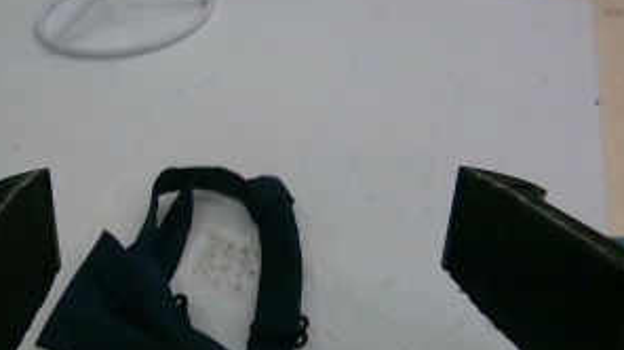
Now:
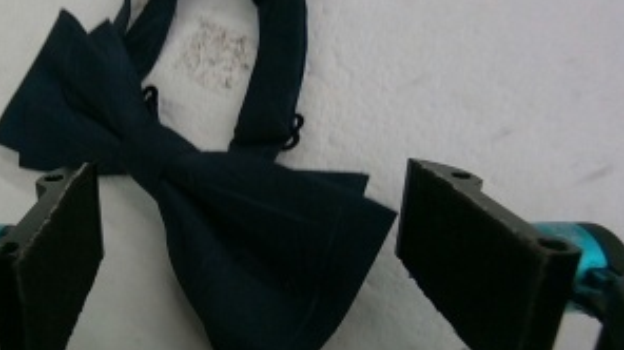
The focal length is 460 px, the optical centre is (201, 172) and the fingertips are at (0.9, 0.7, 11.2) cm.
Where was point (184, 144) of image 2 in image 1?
[219, 348]
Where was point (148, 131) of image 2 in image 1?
[189, 337]
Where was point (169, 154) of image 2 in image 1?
out of view
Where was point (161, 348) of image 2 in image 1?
out of view
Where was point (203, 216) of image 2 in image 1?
out of view
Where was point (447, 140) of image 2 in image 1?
[419, 332]
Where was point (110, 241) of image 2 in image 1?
out of view
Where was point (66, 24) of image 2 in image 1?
[108, 243]
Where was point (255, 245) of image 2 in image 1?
out of view
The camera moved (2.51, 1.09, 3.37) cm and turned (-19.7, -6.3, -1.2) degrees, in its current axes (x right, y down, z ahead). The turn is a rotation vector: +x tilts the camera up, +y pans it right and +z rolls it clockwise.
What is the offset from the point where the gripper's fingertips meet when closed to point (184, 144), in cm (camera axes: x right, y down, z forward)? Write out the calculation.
Same point in image 1: (219, 348)
Lens distortion: small
Without the rotation = (219, 348) rotated by (19.7, 6.3, 1.2) degrees = (266, 183)
Disparity in x = 266 - 184 = 82 px
Pixels from centre = 266 - 201 = 65 px
Depth = (focal length · move right - pixels from centre · move ahead) / disparity = (460 · 2.51 - 65 · 3.37) / 82 = (1154.6 - 219.05) / 82 = 935.55 / 82 = 11.4 cm
Right of the camera = (x - centre x) · depth / focal length = (184 - 201) · 11.4 / 460 = -0.4 cm
Down from the camera = (y - centre y) · depth / focal length = (144 - 172) · 11.4 / 460 = -0.7 cm
From the fingertips = (right, down, depth) - fingertips = (-0.4, -0.7, 11.4) - (0.9, 0.7, 11.2) = (-1.3, -1.4, 0.2) cm
Between the fingers? maybe
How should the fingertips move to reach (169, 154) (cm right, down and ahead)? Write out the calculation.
Same point in image 1: out of view, so can't triangulate
Depth ≈ 11.4 cm
Right of the camera = (x - centre x) · depth / focal length = (169 - 201) · 11.4 / 460 = -0.8 cm
Down from the camera = (y - centre y) · depth / focal length = (154 - 172) · 11.4 / 460 = -0.4 cm
From the fingertips = (right, down, depth) - fingertips = (-0.8, -0.4, 11.4) - (0.9, 0.7, 11.2) = (-1.7, -1.1, 0.2) cm
Between the fingers? yes
